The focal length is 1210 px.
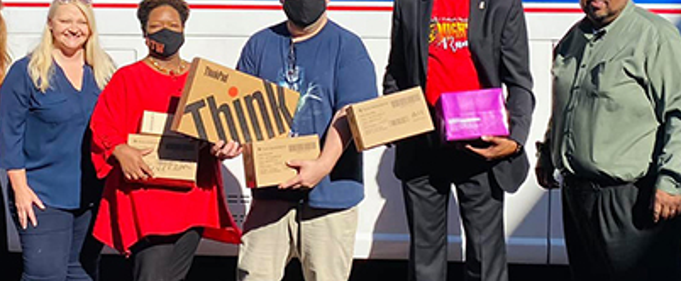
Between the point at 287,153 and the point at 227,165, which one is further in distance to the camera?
the point at 227,165

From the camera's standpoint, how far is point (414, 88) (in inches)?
179

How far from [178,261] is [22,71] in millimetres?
999

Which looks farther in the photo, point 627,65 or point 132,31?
point 132,31

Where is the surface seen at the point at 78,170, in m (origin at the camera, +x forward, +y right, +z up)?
(4.96, -1.08, -0.12)

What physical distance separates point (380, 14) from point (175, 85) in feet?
5.57

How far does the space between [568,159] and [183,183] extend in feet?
4.89

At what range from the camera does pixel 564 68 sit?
15.2 feet

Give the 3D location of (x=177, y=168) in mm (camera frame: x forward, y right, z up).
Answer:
(4721, -642, -110)

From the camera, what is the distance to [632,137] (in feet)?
14.5

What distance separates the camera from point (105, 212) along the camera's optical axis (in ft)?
16.2

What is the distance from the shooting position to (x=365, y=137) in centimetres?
449

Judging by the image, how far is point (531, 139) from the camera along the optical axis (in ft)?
20.8

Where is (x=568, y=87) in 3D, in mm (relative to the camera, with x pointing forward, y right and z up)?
(4599, 856, 200)

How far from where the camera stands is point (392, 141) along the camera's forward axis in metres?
4.51

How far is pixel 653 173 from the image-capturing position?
4.51 m

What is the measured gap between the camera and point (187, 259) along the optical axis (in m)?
5.00

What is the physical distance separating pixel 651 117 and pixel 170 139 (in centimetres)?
181

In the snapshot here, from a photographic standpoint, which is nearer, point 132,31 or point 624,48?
point 624,48

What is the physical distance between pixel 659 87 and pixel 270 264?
171cm

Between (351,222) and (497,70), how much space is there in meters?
0.88
